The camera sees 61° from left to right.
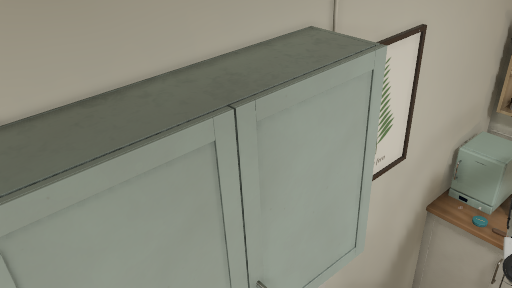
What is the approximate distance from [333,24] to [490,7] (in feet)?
3.387

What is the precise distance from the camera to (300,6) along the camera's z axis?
1.110 meters

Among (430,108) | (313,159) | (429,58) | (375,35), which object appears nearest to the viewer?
(313,159)

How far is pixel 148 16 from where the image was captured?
85.0 cm

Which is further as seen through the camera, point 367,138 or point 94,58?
point 367,138

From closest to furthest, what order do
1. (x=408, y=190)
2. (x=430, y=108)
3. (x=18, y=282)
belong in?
1. (x=18, y=282)
2. (x=430, y=108)
3. (x=408, y=190)

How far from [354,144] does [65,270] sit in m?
0.702

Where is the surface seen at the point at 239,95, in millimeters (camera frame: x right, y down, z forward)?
(-31, -90, 806)

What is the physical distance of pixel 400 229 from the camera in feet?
6.918

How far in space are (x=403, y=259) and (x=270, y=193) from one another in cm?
163.3

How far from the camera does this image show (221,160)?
0.786m

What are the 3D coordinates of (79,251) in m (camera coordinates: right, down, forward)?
(-0.269, 0.164, 0.665)

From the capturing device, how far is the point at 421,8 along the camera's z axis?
4.890 ft

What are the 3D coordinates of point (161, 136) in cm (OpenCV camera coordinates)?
(-14.9, -1.2, 68.8)

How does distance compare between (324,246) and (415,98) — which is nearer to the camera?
(324,246)

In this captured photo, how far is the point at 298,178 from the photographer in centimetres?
97.4

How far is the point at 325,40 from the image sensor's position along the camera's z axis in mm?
1052

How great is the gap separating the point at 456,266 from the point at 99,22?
2.136 metres

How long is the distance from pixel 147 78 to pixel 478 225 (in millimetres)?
1811

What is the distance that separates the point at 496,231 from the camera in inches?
79.46

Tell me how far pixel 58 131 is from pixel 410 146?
4.876 feet

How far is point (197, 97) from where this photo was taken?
807mm

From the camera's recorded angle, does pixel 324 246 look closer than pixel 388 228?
Yes
